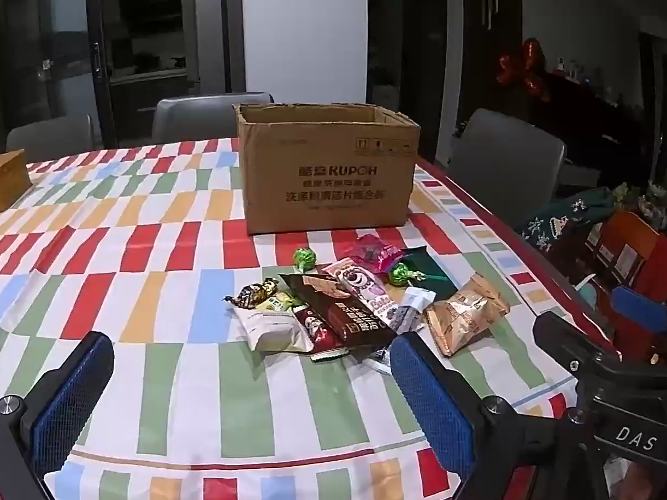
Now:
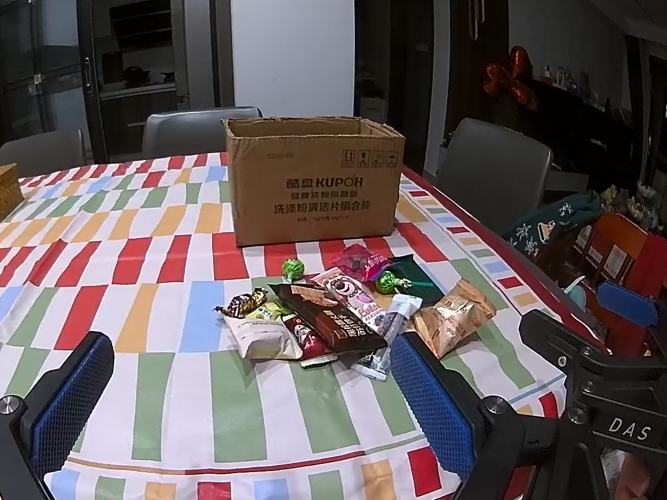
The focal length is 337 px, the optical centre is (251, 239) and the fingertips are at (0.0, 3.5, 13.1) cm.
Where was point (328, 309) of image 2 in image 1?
[340, 301]
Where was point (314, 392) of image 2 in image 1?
[325, 386]
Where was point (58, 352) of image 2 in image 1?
[63, 342]
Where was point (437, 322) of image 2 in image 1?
[450, 317]
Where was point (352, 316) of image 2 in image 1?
[364, 308]
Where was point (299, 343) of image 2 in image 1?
[309, 336]
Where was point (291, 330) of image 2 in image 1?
[302, 322]
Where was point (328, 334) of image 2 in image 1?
[339, 327]
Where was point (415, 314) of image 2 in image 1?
[428, 308]
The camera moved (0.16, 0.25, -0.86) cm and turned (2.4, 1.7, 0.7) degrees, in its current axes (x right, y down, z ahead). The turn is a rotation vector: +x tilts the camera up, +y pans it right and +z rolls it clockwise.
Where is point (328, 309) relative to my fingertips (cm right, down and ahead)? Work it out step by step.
Match in image 1: (340, 301)
Lens distortion: small
Without the rotation = (340, 301) rotated by (-2.4, -1.7, -0.7) degrees = (331, 314)
Shift in y = 314 - 309 = 5 px, too small to triangulate
Estimated depth ≈ 30.3 cm
Right of the camera ≈ 7.2 cm
Down from the camera ≈ 6.5 cm
Offset = (right, down, depth) - fingertips = (7.2, 6.5, 30.3) - (0.0, 3.5, 13.1) = (7.2, 3.0, 17.2) cm
If I closed now, would that point be between the fingertips? no
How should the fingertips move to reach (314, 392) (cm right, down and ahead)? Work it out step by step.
Match in image 1: (325, 386)
Lens distortion: too large to triangulate
Estimated depth ≈ 25.6 cm
Right of the camera ≈ 5.3 cm
Down from the camera ≈ 12.7 cm
Offset = (right, down, depth) - fingertips = (5.3, 12.7, 25.6) - (0.0, 3.5, 13.1) = (5.3, 9.2, 12.5) cm
If I closed now, would that point be between the fingertips? no
